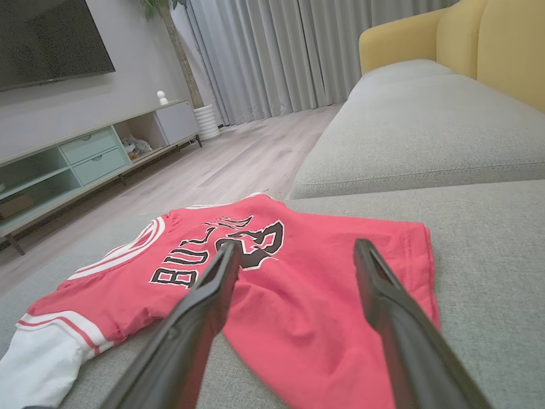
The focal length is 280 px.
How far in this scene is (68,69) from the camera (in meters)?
2.192

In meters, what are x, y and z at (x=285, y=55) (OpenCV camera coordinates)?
(0.154, -1.721, 3.391)

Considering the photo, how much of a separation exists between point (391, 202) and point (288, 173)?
1.327 meters

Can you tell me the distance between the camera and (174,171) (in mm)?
2436

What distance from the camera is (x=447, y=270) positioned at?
0.657ft

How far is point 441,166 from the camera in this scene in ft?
1.551

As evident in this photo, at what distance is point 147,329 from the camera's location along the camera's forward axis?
23.8cm

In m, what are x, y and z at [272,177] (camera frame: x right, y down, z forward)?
(0.003, -0.154, 1.648)

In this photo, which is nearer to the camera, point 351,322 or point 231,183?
point 351,322

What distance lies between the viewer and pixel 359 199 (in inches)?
14.67

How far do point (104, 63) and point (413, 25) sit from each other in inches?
97.73

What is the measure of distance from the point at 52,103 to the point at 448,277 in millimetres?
2708

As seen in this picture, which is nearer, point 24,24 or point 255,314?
point 255,314

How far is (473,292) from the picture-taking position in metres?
0.176

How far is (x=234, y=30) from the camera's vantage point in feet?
11.329

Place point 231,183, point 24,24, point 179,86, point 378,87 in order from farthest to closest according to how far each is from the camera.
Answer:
1. point 179,86
2. point 24,24
3. point 231,183
4. point 378,87

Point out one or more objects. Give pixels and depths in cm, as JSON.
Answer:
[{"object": "wall-mounted television", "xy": [14, 40], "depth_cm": 189.5}, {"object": "low cabinet", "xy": [71, 164], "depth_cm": 189.7}]

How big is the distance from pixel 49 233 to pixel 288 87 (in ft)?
9.295
